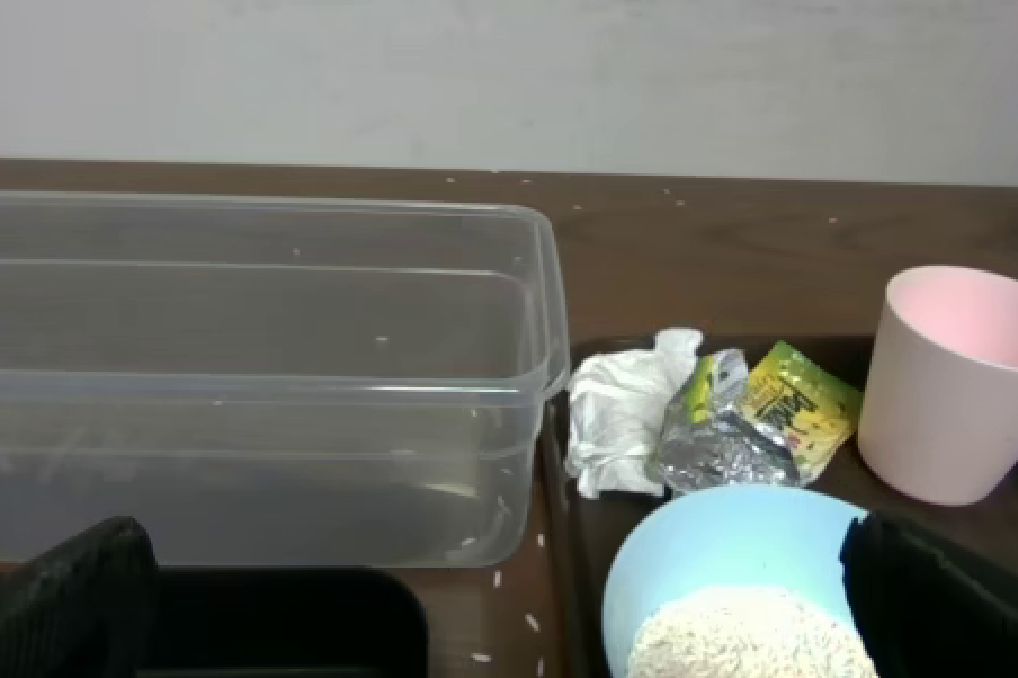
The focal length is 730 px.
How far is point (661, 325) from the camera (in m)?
0.429
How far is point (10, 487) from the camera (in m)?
0.253
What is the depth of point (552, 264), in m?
0.292
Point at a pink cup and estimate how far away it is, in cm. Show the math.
Location: (931, 420)
Edge pixels: (956, 503), (1003, 278)
Apparent size = sqrt((1003 - 956)^2 + (503 - 278)^2) = 230 px
True size ≈ 9.8 cm
Depth = focal length * true size / apparent size = 730 * 9.8 / 230 = 31.1 cm
